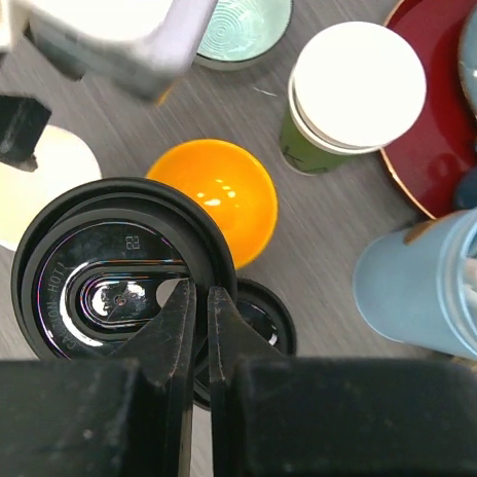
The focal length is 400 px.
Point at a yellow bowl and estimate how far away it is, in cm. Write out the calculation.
Pixel: (215, 172)
Opposite edges: (179, 145), (270, 237)
Span in pixels = √((270 - 179)² + (237 - 145)²) = 129 px
Physical span ≈ 10.5 cm
Distance from the camera = focal length · physical span / span in pixels = 400 · 10.5 / 129 = 32.6 cm
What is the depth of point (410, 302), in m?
0.28
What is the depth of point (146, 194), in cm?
15.1
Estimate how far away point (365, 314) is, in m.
0.37
